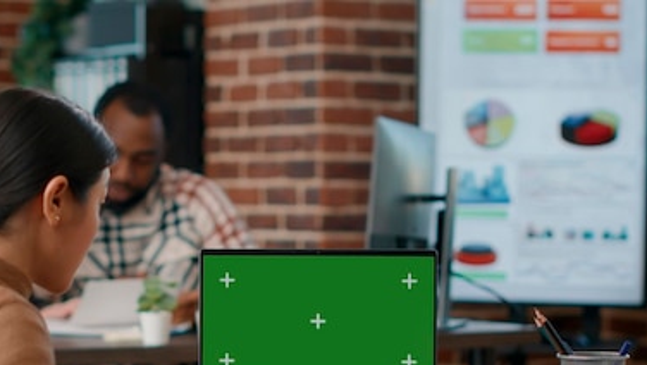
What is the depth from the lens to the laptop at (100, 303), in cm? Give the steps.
Edges: (45, 319), (138, 315)
True size across the line of sight ≈ 22.2 cm
Size in the image = sqrt((138 - 45)^2 + (319 - 315)^2) = 93 px
Focal length ≈ 1790 px
Distance = focal length * true size / size in the image = 1790 * 22.2 / 93 = 427.3 cm
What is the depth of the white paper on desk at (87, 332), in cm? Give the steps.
Edges: (47, 328), (141, 335)
True size across the line of sight ≈ 22.1 cm
Size in the image = sqrt((141 - 47)^2 + (335 - 328)^2) = 94 px
Distance = focal length * true size / size in the image = 1790 * 22.1 / 94 = 420.8 cm
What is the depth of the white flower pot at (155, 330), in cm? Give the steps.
Edges: (155, 310), (155, 346)
True size across the line of sight ≈ 8.1 cm
Size in the image = 346 - 310 = 36 px
Distance = focal length * true size / size in the image = 1790 * 8.1 / 36 = 402.8 cm
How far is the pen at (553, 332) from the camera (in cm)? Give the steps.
Edges: (532, 309), (570, 354)
True size across the line of sight ≈ 8.5 cm
Size in the image = sqrt((570 - 532)^2 + (354 - 309)^2) = 59 px
Distance = focal length * true size / size in the image = 1790 * 8.5 / 59 = 257.9 cm
